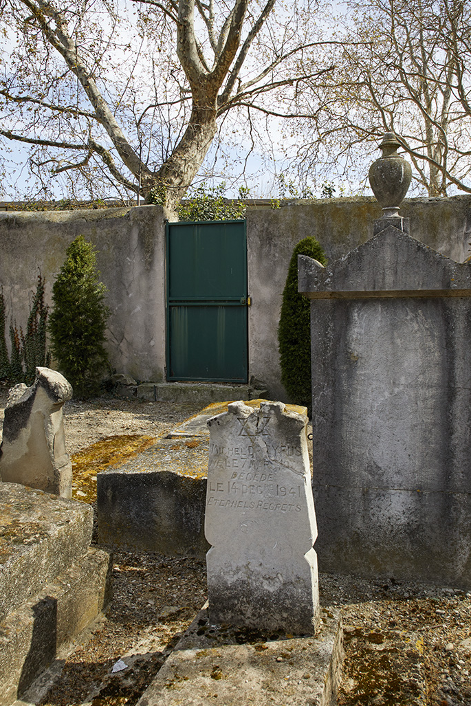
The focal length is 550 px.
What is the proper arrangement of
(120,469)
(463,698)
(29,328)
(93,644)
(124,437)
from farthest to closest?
(29,328) > (124,437) > (120,469) > (93,644) > (463,698)

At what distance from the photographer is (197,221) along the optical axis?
8.01 m

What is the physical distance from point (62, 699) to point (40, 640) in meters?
0.26

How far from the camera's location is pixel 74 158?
11284 millimetres

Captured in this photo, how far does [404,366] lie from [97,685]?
2144 mm

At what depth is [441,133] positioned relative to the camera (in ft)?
41.6

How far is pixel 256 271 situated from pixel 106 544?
4874 millimetres

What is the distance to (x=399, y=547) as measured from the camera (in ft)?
10.1

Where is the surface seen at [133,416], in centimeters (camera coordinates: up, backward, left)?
(-83, -717, 133)

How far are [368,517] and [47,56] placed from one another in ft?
35.3

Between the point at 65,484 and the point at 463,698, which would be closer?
the point at 463,698

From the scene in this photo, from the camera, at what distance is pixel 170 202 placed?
415 inches

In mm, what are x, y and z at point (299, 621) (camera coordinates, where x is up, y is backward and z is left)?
(-1141, -2325, -272)

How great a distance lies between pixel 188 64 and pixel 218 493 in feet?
35.0

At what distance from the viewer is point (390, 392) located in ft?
10.0

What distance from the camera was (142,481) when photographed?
360 centimetres

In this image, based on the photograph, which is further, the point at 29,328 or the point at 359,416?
the point at 29,328

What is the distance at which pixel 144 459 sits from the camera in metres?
3.90

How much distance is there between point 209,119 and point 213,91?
54 cm

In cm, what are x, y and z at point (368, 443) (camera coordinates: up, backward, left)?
(-51, -310, -75)

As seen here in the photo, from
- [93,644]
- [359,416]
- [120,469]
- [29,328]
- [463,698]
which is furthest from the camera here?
[29,328]

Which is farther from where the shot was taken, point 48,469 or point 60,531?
point 48,469

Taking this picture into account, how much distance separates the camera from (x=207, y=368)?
8136 millimetres
